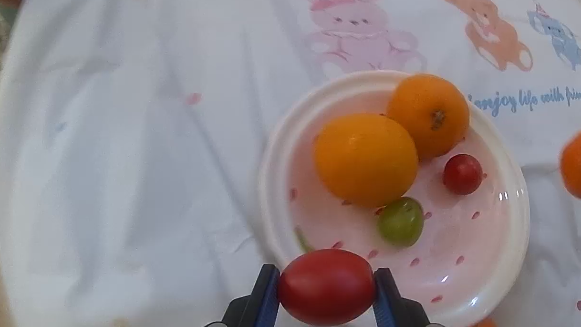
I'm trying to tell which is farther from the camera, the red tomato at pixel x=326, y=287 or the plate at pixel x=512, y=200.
The plate

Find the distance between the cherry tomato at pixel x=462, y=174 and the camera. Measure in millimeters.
~193mm

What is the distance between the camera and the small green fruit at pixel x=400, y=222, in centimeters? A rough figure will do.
~18cm

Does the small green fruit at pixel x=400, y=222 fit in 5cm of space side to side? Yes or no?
Yes

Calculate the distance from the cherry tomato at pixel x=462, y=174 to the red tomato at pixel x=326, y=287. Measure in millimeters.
~142mm

